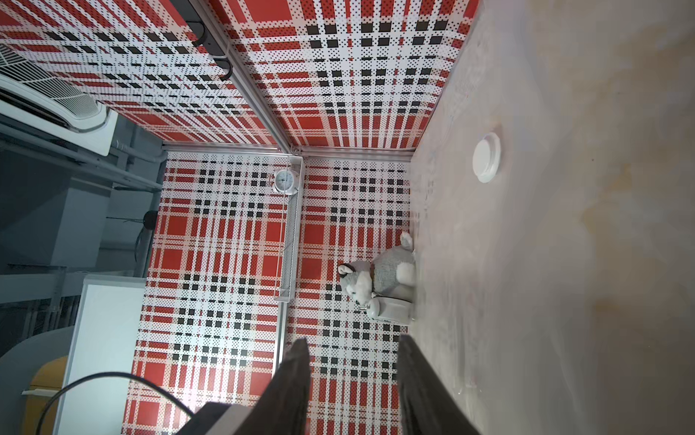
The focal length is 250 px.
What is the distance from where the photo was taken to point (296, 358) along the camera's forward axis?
0.085 m

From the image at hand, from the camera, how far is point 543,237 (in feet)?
0.675

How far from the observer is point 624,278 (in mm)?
140

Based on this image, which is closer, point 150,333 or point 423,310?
point 423,310

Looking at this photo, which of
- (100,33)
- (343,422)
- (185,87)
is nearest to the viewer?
(100,33)

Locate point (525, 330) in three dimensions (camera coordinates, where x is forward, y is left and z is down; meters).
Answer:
(0.221, -0.159, 0.093)

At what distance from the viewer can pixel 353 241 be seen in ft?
2.895

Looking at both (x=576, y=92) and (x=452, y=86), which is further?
(x=452, y=86)

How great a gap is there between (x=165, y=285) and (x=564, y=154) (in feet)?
3.673

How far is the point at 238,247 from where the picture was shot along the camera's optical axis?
90.3 cm

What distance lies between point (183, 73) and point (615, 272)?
777mm

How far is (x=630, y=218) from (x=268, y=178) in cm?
92.1

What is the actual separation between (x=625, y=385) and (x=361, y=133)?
0.765 metres

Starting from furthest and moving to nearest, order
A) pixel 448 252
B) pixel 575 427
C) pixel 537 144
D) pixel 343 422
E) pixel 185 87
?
1. pixel 343 422
2. pixel 185 87
3. pixel 448 252
4. pixel 537 144
5. pixel 575 427

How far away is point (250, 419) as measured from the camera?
63mm

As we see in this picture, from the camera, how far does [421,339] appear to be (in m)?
0.584

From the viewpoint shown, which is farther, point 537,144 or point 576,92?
point 537,144

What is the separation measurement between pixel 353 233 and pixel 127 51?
715mm

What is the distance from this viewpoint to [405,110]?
0.690 metres

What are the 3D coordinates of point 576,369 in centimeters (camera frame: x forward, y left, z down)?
(16.8, -15.5, 9.6)

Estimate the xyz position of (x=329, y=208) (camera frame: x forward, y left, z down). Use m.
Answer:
(0.905, 0.067, -0.032)

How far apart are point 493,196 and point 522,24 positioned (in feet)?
0.537

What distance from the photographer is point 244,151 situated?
0.949 meters
